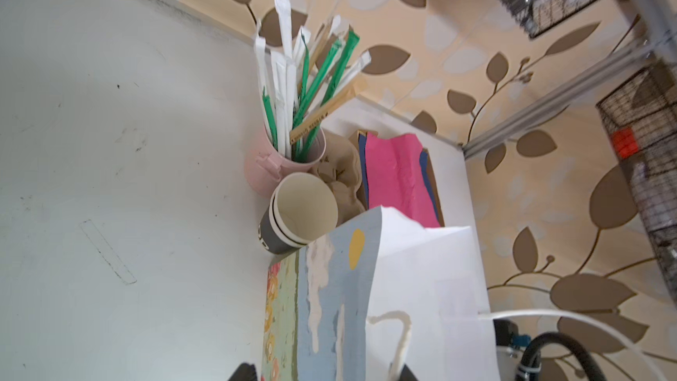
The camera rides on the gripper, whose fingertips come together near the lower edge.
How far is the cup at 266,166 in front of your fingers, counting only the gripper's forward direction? About 30.2 cm along the axis.
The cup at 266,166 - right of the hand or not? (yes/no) no
